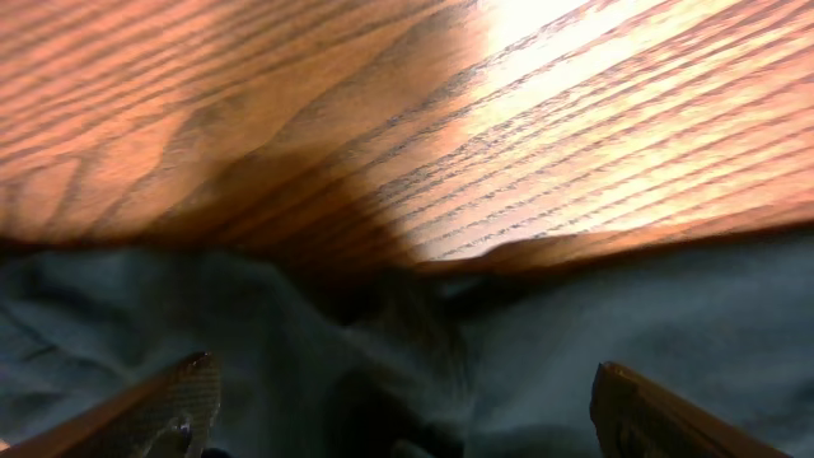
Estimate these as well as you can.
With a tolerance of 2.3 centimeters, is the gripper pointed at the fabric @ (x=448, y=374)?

no

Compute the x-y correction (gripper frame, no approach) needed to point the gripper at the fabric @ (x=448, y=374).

right: 1.7 centimeters, then down: 5.2 centimeters

